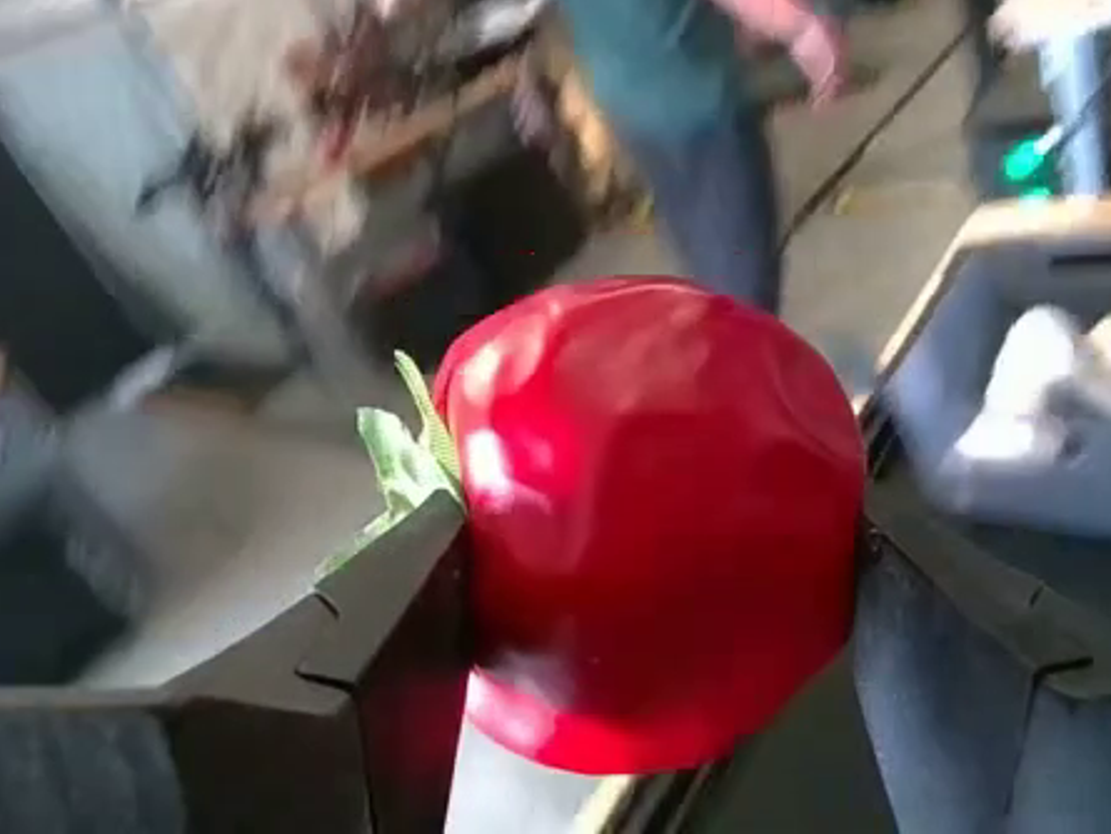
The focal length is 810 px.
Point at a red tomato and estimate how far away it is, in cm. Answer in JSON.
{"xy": [650, 418], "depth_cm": 9.0}
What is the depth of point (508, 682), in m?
0.097
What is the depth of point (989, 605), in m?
0.072
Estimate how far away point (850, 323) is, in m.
2.367
